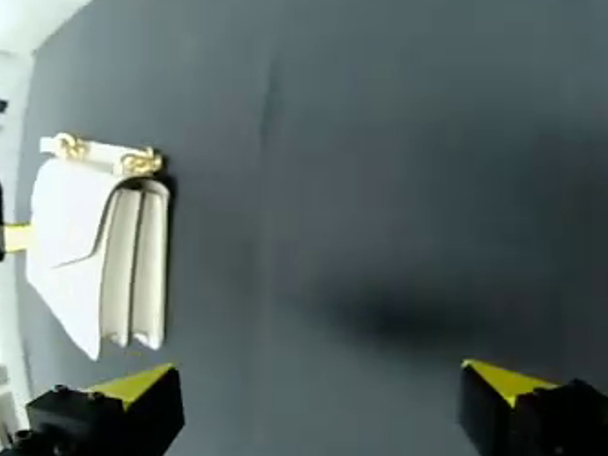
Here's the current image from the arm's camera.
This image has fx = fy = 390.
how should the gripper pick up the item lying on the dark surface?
gently, by its top handle
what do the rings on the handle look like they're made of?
they look like gold-coloured metal.
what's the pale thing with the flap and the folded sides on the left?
it looks like a small handbag.
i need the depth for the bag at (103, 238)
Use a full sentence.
The bag at (103, 238) lies at roughly 23.0 cm from the camera.
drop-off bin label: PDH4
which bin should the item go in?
bin PDH4
